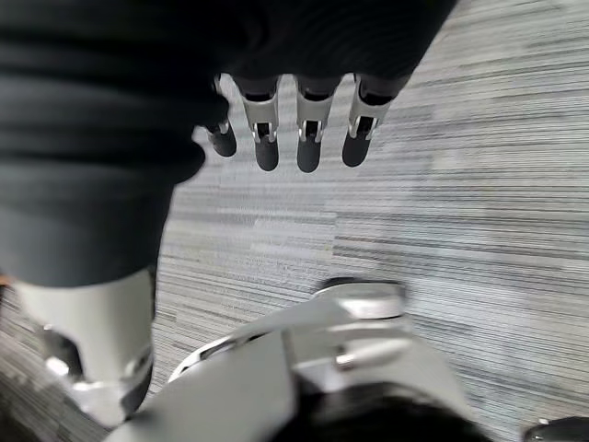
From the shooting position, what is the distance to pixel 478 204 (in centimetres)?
48.9

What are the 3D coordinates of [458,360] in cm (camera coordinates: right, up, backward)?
(29.4, -22.1, -47.5)

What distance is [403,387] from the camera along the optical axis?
16.3 cm

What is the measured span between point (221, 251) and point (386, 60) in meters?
0.684

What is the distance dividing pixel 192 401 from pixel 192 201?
745 mm

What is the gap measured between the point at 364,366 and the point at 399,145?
511 millimetres

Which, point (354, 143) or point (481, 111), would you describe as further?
point (481, 111)

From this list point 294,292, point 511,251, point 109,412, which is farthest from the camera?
point 294,292

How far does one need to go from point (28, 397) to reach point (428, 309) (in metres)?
1.465

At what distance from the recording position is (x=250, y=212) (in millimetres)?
714

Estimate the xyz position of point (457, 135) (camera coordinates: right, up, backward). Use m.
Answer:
(0.314, 0.176, -0.511)

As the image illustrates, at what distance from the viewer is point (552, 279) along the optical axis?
0.428 metres

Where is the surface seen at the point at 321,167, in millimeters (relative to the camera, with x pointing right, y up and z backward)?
(80, 150, -645)

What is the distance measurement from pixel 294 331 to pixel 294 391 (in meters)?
0.058

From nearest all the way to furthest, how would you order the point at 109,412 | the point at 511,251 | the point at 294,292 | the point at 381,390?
the point at 109,412
the point at 381,390
the point at 511,251
the point at 294,292

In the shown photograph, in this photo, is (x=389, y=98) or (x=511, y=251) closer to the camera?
(x=389, y=98)

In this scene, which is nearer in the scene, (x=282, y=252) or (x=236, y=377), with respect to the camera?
(x=236, y=377)

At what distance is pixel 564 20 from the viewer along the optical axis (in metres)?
0.472

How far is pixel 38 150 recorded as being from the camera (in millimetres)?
51

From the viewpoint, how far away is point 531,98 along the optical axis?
478 mm

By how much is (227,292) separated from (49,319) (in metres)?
0.641

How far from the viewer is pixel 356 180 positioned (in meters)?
0.604

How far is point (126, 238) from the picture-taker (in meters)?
0.067
